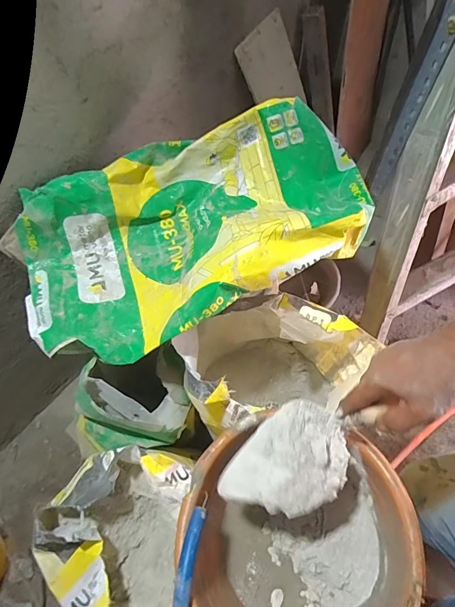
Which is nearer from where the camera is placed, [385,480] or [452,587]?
[385,480]

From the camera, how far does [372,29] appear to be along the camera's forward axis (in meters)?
1.122

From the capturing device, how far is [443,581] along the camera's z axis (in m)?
0.981

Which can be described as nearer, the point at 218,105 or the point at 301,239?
the point at 301,239

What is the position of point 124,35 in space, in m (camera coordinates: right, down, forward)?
(-0.173, -0.450, 0.627)

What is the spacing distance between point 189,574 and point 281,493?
133mm

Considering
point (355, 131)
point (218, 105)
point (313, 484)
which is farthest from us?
point (355, 131)

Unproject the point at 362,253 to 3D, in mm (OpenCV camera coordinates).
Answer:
(474, -175, 1308)

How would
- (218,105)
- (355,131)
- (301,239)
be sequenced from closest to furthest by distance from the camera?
(301,239)
(218,105)
(355,131)

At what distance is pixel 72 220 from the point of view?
681 millimetres

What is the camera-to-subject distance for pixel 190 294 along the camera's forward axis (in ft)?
1.988

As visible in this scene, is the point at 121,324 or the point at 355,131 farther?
the point at 355,131

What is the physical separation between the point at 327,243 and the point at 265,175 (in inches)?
8.21

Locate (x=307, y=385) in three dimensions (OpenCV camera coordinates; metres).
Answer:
(0.193, 0.199, 0.899)

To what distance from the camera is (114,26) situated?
23.86 inches

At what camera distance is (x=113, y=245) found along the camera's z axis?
72.2 cm

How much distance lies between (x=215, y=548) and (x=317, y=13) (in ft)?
3.798

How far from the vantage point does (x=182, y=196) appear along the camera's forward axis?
0.744m

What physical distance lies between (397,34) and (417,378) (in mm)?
1304

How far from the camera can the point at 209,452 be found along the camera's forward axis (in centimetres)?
49.1

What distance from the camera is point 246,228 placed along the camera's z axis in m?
0.594

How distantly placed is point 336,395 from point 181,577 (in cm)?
34.1

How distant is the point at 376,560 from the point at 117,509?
16.32 inches
